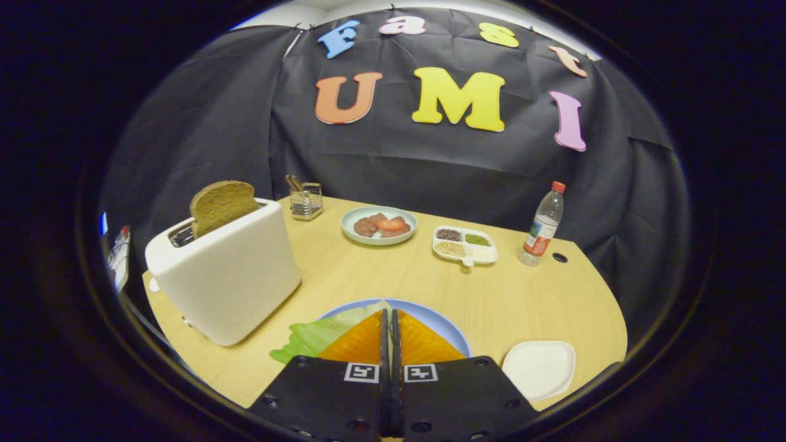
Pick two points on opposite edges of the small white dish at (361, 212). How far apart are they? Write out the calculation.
True size ≈ 20.4 cm
Edge pixels: (341, 226), (416, 226)
Size in the image = 416 − 341 = 75 px
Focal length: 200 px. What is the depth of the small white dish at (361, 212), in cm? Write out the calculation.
Depth = focal length × true size / size in the image = 200 × 20.4 / 75 = 54.4 cm
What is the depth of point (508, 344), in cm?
20.3
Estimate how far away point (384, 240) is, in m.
0.444
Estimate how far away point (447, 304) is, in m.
0.297
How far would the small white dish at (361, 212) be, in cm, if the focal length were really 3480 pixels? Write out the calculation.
Depth = focal length × true size / size in the image = 3480 × 20.4 / 75 = 946.6 cm
